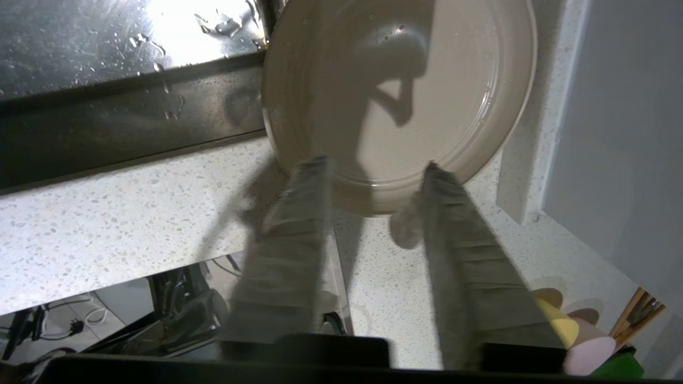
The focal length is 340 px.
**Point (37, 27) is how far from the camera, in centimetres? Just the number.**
36.2

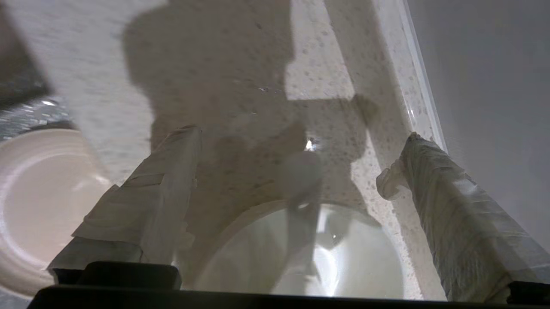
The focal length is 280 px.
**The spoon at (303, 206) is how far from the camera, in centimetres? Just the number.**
17.9

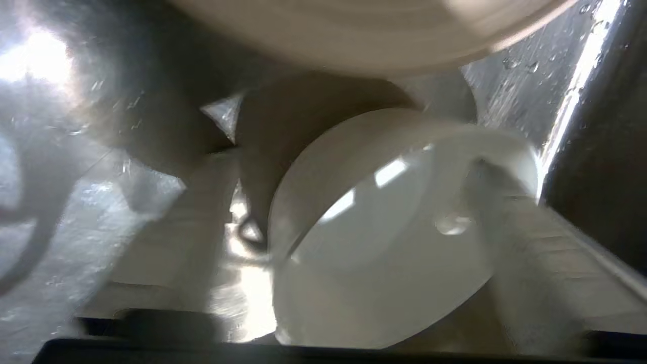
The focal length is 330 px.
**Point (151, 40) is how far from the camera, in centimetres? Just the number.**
9.6

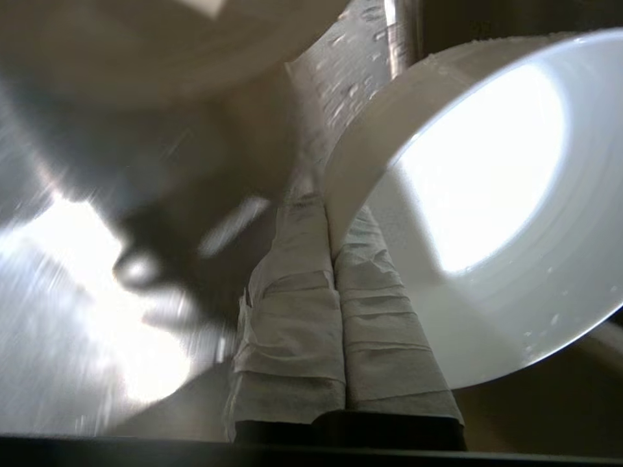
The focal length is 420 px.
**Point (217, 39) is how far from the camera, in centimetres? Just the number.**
18.2

